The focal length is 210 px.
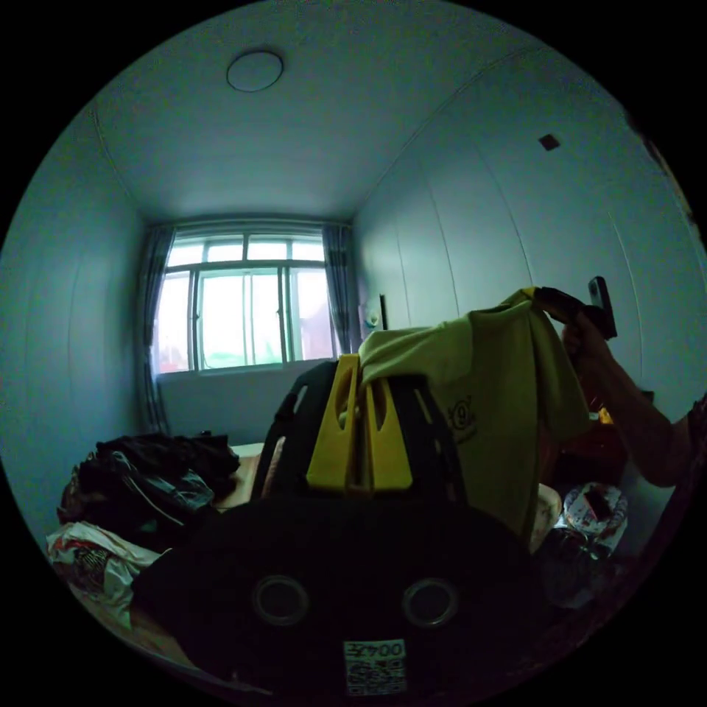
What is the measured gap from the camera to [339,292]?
3529 millimetres

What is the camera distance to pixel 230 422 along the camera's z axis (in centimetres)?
270.0

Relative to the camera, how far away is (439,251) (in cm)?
183.3

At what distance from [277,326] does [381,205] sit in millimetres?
2568

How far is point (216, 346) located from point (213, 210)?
238.0cm

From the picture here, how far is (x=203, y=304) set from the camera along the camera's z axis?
2.792 meters

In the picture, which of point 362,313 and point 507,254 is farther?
point 362,313

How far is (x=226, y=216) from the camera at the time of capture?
8.798 ft

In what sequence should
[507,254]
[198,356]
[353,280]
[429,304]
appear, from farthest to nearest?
[353,280]
[198,356]
[429,304]
[507,254]

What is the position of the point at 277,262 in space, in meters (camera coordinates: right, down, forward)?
(-1.397, -1.704, 3.235)

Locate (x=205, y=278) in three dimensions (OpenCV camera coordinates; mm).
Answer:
(-2593, -1396, 2803)

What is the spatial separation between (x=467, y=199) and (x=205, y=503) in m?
3.059

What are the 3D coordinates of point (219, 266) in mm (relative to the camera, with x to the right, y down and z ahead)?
(-2328, -1567, 2826)

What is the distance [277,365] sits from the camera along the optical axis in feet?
10.612

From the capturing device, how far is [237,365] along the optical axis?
3012 mm

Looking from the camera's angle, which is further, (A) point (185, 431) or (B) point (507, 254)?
(A) point (185, 431)

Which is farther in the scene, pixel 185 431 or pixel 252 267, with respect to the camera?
pixel 252 267

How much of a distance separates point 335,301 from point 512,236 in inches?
111.73

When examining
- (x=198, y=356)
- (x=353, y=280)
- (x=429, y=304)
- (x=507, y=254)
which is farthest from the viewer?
(x=353, y=280)

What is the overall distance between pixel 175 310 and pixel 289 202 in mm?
2608

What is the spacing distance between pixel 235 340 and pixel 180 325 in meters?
0.992

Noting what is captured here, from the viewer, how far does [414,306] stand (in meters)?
2.306

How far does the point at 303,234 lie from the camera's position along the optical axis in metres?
3.327
